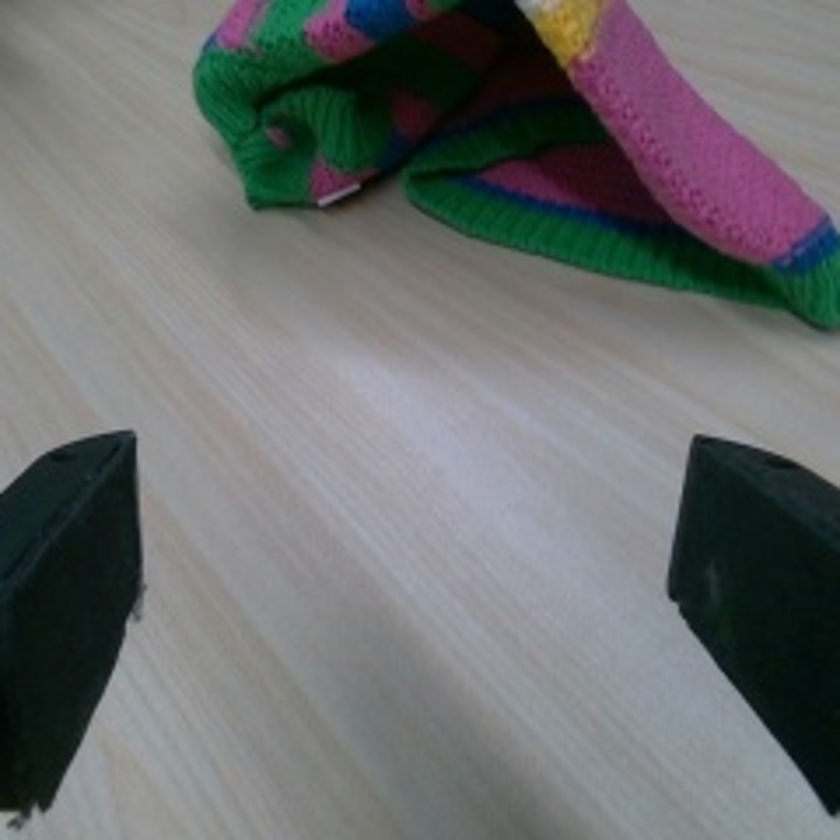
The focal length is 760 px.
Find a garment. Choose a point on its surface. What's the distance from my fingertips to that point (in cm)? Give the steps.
Where the fingertips would meet: pixel (391, 478), depth ≈ 11.2 cm
Garment: pixel (537, 134), depth ≈ 24.6 cm
Ahead = object depth - fingertip depth = 24.6 - 11.2 = 13.4 cm
Right of the fingertips ≈ 5.8 cm
Down from the fingertips ≈ -10.2 cm
Total distance = sqrt(ahead^2 + right^2 + down^2) = sqrt(13.4^2 + 5.8^2 + (-10.2)^2) = 17.8 cm
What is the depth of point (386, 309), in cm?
22.0
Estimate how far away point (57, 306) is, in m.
0.242
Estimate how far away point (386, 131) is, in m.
0.239
